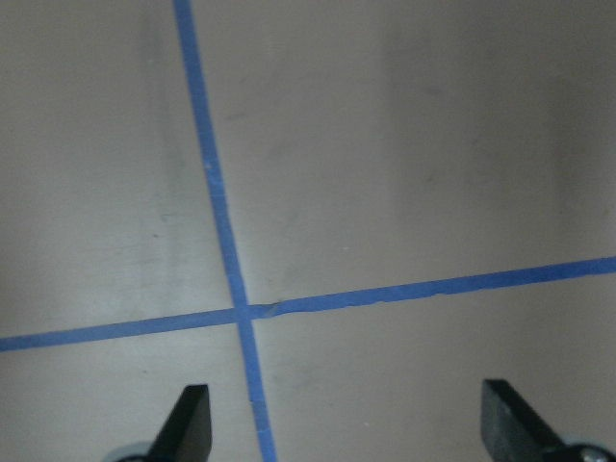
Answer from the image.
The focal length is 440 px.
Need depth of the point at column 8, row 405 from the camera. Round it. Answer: roughly 31 centimetres
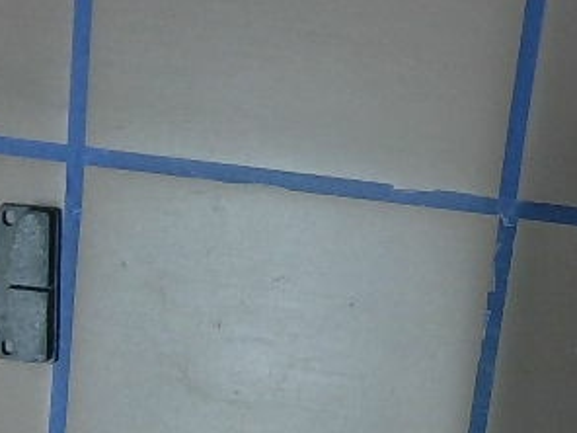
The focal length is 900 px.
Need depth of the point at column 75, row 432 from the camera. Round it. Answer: roughly 54 centimetres
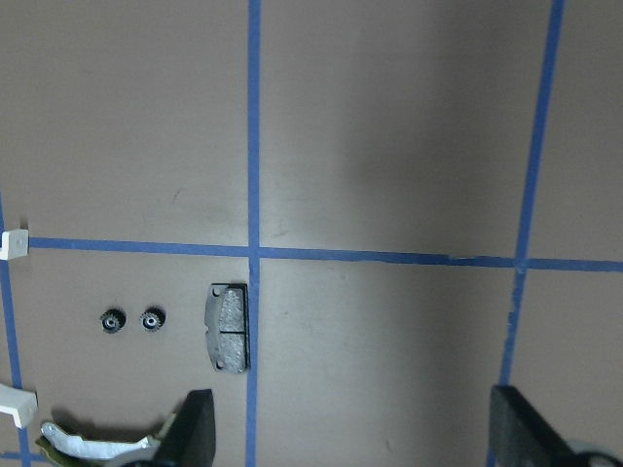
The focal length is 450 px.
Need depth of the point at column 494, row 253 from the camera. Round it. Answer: roughly 42 centimetres
